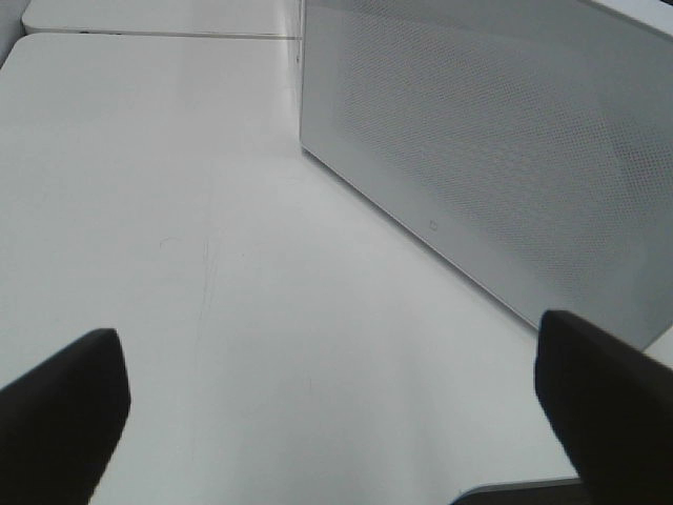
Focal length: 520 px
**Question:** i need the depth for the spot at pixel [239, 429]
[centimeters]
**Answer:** ~37 cm.

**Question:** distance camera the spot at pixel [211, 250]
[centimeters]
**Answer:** ~47 cm.

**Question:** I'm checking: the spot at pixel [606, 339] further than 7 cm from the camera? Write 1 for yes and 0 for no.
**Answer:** 1

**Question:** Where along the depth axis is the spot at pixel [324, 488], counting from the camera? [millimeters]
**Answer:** ~348 mm.

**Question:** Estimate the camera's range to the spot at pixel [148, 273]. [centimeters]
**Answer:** ~45 cm.

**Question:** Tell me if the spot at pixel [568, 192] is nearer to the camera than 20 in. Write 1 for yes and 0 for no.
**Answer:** 1

